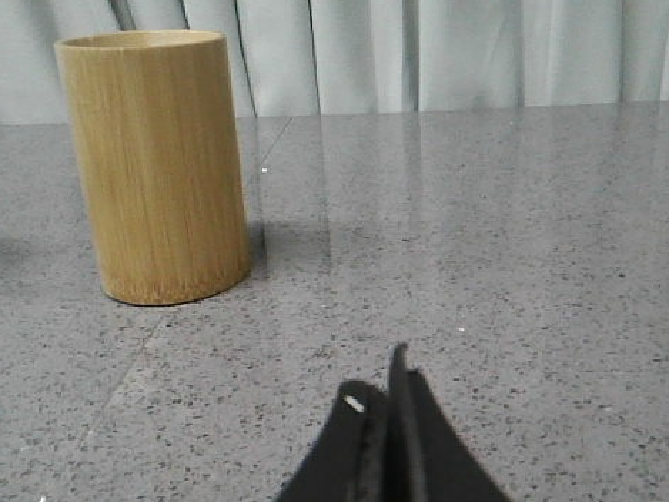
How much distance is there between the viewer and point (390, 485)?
96mm

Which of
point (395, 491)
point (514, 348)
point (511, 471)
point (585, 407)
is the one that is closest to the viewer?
point (395, 491)

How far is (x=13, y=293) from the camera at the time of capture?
1.308ft

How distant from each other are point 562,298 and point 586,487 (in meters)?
0.14

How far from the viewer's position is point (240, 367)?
0.31 m

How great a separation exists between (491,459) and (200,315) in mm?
171

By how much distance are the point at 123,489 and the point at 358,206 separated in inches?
11.33

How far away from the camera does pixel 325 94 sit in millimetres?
759

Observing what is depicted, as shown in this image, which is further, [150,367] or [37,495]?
[150,367]

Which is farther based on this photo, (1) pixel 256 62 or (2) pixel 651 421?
(1) pixel 256 62

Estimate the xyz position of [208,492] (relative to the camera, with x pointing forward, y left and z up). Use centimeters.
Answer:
(24.2, 4.2, -8.1)

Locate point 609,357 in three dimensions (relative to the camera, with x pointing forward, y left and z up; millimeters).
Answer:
(297, -118, -45)

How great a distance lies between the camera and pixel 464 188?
514 mm

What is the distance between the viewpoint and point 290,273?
39.7 centimetres

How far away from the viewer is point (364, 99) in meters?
0.76

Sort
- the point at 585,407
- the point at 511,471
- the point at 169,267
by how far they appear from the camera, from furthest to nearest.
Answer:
the point at 169,267
the point at 585,407
the point at 511,471

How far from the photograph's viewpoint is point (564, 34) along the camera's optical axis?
2.335 feet

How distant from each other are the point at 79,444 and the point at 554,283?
236 mm

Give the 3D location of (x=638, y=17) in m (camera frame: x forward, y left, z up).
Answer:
(0.705, -0.311, 0.239)

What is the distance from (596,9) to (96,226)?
0.56 metres

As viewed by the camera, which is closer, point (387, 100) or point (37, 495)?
point (37, 495)

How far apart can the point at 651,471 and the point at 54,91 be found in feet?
2.40

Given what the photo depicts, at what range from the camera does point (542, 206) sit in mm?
472
